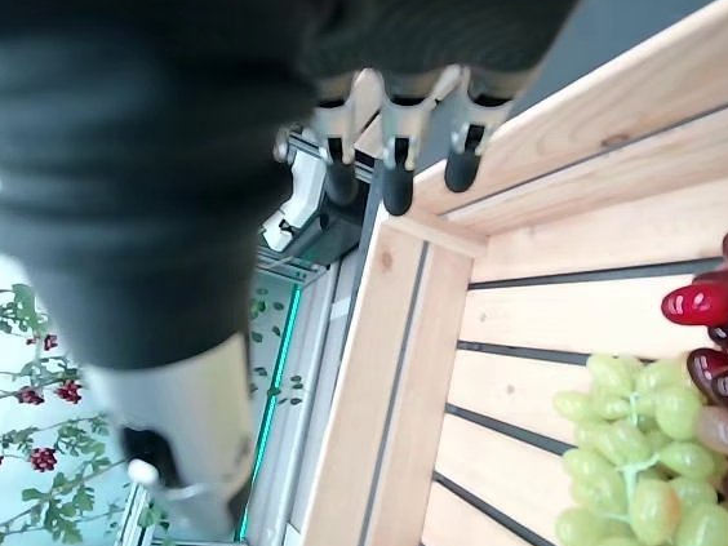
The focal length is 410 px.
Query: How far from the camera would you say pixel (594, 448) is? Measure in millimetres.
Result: Around 164 millimetres
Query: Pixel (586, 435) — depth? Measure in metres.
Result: Around 0.171 metres
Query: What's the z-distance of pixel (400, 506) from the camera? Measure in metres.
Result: Around 0.321 metres
